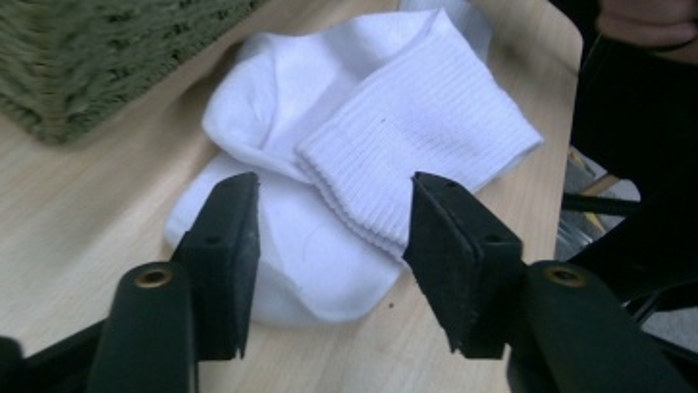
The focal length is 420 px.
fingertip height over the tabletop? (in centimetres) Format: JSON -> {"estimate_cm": 4.7}
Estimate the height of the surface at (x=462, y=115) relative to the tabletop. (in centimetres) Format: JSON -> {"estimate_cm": 2.6}
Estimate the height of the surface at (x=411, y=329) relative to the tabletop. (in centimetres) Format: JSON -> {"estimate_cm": 0.0}
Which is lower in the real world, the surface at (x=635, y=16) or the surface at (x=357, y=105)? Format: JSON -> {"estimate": "surface at (x=357, y=105)"}
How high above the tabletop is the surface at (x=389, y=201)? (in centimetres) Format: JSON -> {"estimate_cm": 1.5}
